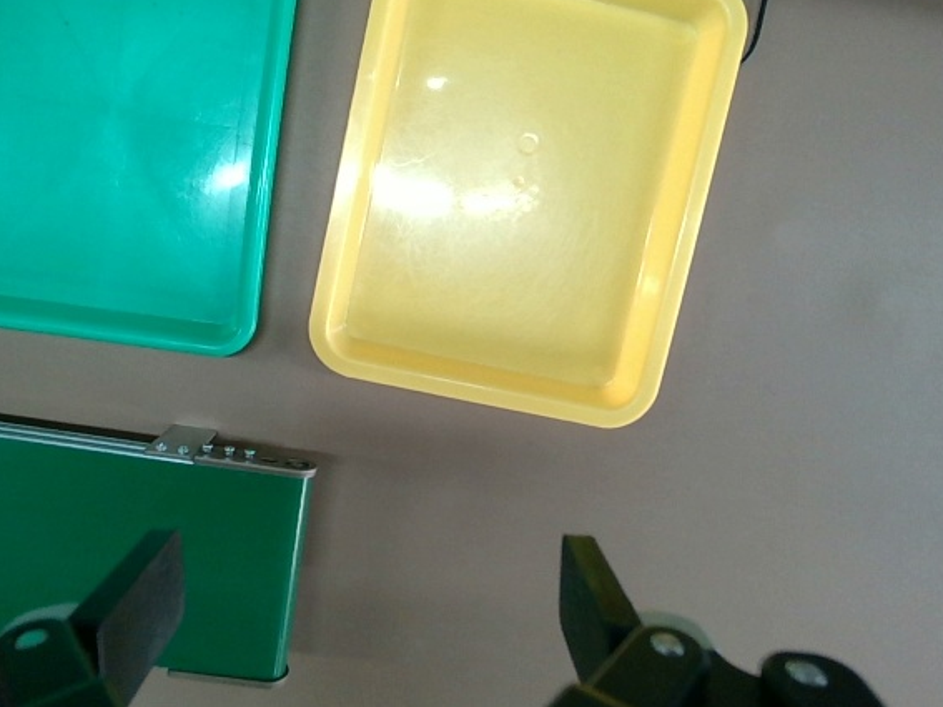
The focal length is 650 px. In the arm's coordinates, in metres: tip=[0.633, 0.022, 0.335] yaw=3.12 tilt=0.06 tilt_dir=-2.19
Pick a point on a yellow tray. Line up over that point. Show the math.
Yellow tray: at (543, 93)
Where the gripper would land: (388, 365)
Error right in the picture ≈ 0.119 m
Error up in the picture ≈ 0.202 m
Picture right, in the arm's axes = (cos(yaw), sin(yaw)) = (cos(3.12), sin(3.12)) = (-1.000, 0.022)
Picture up, in the arm's axes = (-sin(yaw), cos(yaw)) = (-0.022, -1.000)
Move = error right · picture right + error up · picture up = 0.119 · (-1.000, 0.022) + 0.202 · (-0.022, -1.000) = (-0.123, -0.199) m
Goal = tip + move = (0.633, 0.022) + (-0.123, -0.199) = (0.510, -0.177) m
Distance to move = √((-0.123)² + (-0.199)²) = 0.234 m
Already lined up (within 0.02 m)? 0.234 ≥ 0.02, so no
